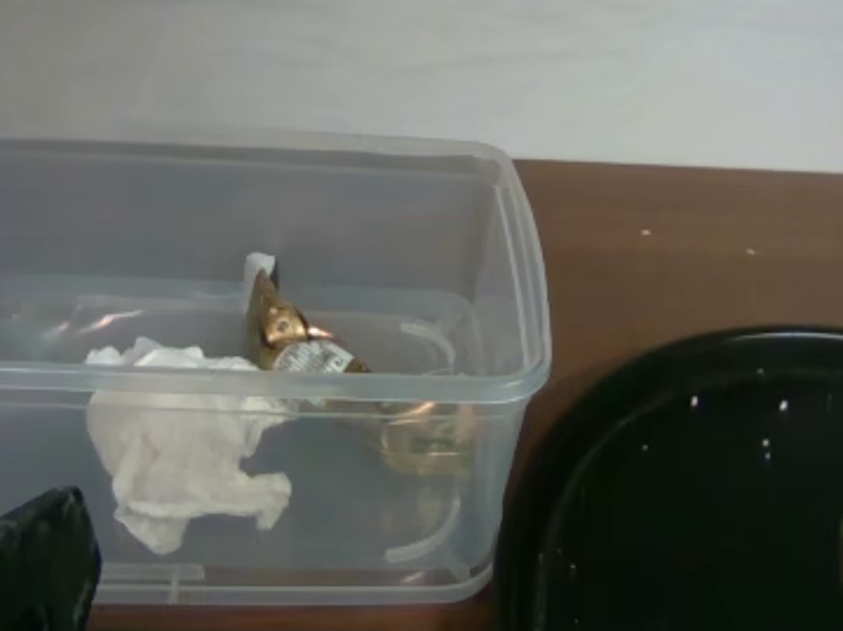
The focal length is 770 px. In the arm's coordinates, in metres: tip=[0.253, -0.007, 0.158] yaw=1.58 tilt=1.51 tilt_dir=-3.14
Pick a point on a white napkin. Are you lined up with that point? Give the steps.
White napkin: pixel (177, 439)
Where the gripper would land if lowered vertically: below the picture
Error right in the picture ≈ -0.082 m
Error up in the picture ≈ 0.105 m
Picture right, in the arm's axes = (cos(yaw), sin(yaw)) = (cos(1.58), sin(1.58)) = (-0.009, 1.000)
Picture up, in the arm's axes = (-sin(yaw), cos(yaw)) = (-1.000, -0.009)
Move = error right × picture right + error up × picture up = -0.082 × (-0.009, 1.000) + 0.105 × (-1.000, -0.009) = (-0.104, -0.083) m
Goal = tip + move = (0.253, -0.007) + (-0.104, -0.083) = (0.149, -0.090) m
Length of the move = √((-0.104)² + (-0.083)²) = 0.133 m
Lined up (within 0.02 m)? 0.133 ≥ 0.02, so no
